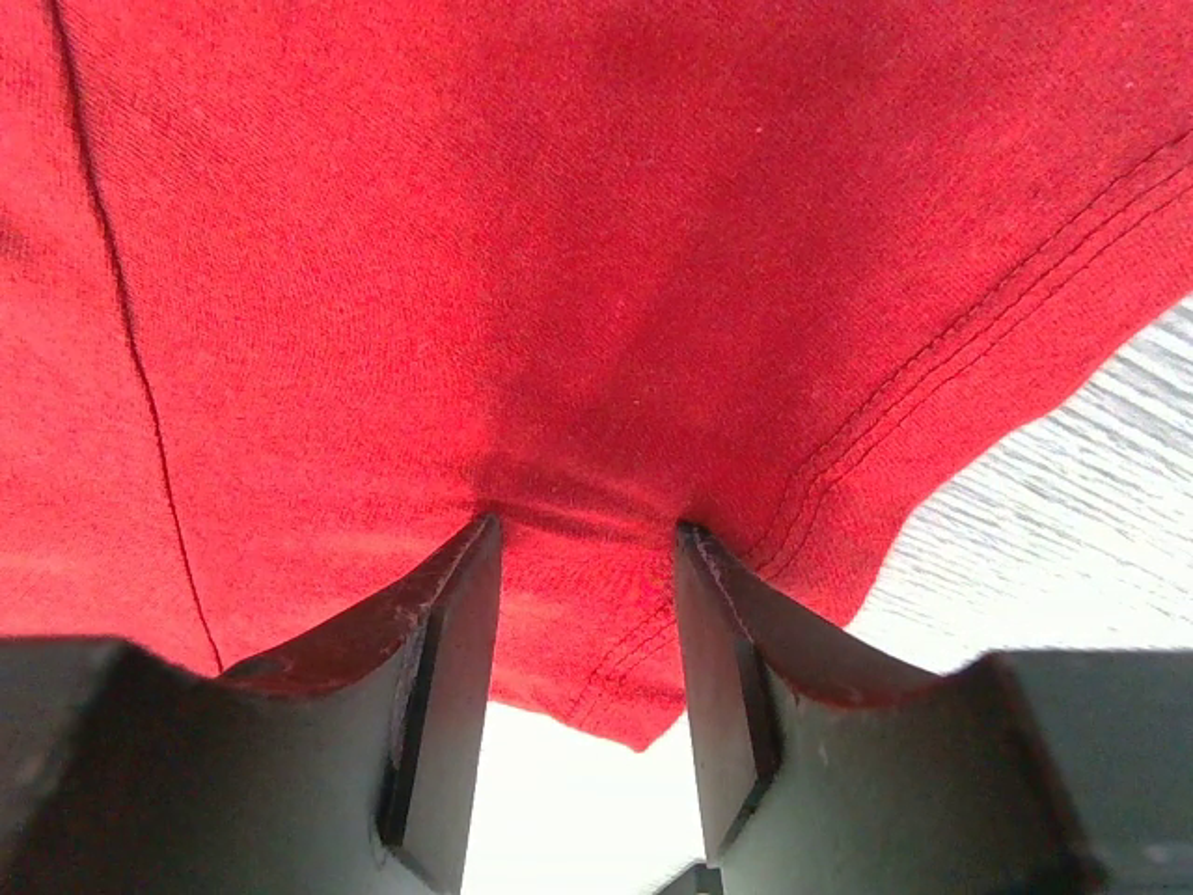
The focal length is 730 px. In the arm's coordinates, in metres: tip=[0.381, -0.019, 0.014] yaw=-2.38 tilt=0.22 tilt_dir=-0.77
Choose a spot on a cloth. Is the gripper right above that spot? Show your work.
Cloth: pixel (362, 275)
Going straight down, the gripper lands at: (585, 534)
Error right in the picture ≈ -0.035 m
Error up in the picture ≈ 0.056 m
Picture right, in the arm's axes = (cos(yaw), sin(yaw)) = (cos(-2.38), sin(-2.38)) = (-0.724, -0.690)
Picture up, in the arm's axes = (-sin(yaw), cos(yaw)) = (0.690, -0.724)
Move = error right * picture right + error up * picture up = -0.035 * (-0.724, -0.690) + 0.056 * (0.690, -0.724) = (0.064, -0.016) m
Target = tip + move = (0.381, -0.019) + (0.064, -0.016) = (0.445, -0.035) m
Length of the move = sqrt(0.064^2 + (-0.016)^2) = 0.066 m
Lined up (within 0.02 m)? 0.066 >= 0.02, so no
